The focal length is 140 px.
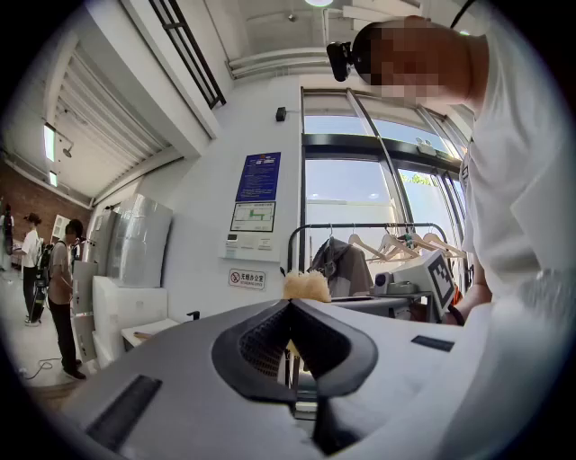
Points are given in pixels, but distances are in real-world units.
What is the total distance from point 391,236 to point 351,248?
32.7 cm

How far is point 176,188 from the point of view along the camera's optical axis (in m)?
1.152

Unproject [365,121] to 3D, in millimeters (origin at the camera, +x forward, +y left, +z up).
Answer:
(1467, -1092, 1544)

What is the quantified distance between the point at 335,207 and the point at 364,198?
327 mm

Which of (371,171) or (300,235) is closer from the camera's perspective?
(300,235)

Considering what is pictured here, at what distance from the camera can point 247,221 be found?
0.861 m

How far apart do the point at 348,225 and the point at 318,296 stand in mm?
697

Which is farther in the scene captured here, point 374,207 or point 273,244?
point 374,207

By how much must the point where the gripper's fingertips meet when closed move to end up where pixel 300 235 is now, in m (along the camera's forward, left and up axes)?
(0.701, -0.059, 0.017)

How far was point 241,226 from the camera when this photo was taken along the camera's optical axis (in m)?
0.856

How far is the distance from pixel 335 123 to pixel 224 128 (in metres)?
1.565

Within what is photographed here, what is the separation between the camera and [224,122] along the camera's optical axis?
4.501ft

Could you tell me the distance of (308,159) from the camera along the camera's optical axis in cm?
143.6

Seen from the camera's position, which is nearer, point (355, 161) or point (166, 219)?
point (166, 219)

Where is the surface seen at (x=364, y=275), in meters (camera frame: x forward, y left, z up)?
(0.438, -0.274, -0.165)

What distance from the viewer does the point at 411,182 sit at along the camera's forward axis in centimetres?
113.1

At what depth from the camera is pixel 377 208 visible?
1155 millimetres

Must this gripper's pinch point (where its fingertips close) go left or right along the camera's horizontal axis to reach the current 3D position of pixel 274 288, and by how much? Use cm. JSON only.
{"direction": "left", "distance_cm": 8.9}

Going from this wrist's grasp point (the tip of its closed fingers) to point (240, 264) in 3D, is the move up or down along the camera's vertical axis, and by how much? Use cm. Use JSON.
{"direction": "down", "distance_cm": 17.0}

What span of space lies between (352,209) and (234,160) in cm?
116.2

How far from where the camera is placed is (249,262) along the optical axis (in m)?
0.820

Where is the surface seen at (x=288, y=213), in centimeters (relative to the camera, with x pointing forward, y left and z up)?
(84.4, 0.3, 10.4)

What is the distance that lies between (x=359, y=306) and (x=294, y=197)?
823 millimetres

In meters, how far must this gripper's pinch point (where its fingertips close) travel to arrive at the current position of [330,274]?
0.530

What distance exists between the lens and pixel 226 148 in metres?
1.171
